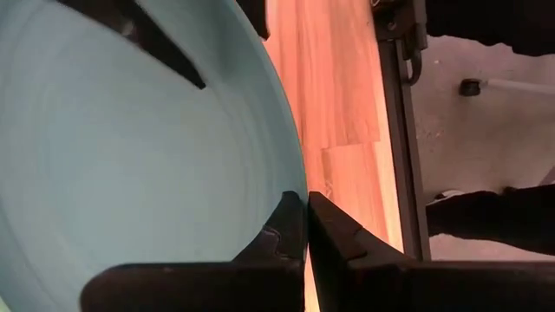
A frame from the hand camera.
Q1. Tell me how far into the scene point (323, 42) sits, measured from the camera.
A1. 21.2 cm.

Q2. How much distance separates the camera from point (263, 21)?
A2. 11.9 cm.

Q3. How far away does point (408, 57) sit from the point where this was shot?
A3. 19.2 cm.

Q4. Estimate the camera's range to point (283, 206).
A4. 9.1 cm.

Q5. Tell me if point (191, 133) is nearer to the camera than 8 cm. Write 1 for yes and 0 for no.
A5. 0

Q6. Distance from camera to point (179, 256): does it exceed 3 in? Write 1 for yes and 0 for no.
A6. 1

